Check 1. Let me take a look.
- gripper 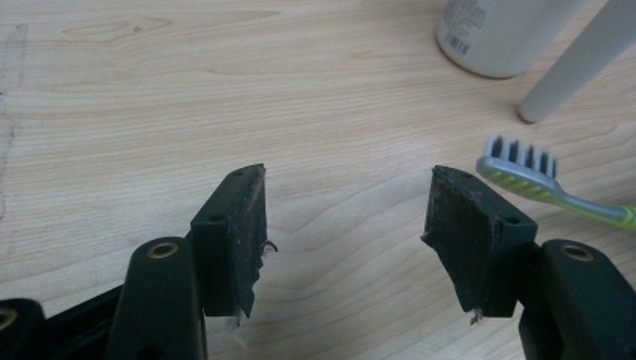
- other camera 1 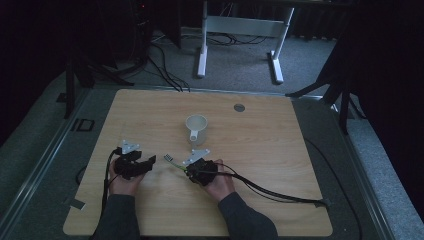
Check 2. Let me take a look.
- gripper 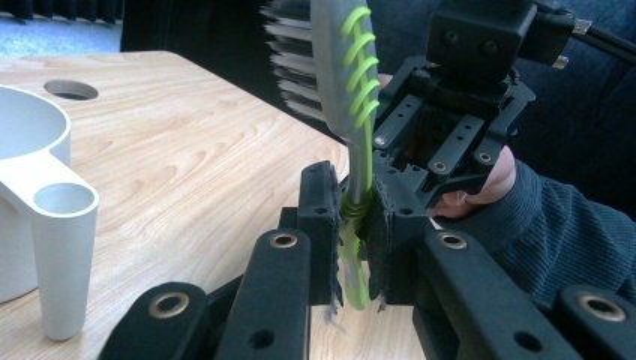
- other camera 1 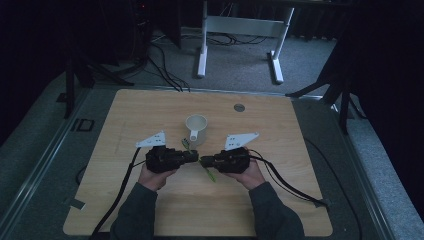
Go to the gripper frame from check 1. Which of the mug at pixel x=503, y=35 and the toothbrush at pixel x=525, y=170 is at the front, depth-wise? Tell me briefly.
Looks like the toothbrush.

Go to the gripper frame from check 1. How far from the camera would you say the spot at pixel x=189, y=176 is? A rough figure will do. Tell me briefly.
Roughly 15cm.

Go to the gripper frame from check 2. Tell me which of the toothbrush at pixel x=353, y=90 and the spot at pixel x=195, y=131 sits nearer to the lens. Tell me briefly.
The toothbrush at pixel x=353, y=90, it seems.

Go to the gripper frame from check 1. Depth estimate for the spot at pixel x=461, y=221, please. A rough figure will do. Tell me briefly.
9cm from the camera.

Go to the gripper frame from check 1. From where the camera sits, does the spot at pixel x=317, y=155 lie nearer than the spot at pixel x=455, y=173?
No

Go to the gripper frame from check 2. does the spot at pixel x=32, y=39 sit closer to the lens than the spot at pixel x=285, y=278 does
No

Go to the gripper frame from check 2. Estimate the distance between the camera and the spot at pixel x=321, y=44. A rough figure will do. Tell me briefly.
7cm, roughly.

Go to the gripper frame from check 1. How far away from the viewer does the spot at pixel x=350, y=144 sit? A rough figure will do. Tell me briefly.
Roughly 18cm from the viewpoint.

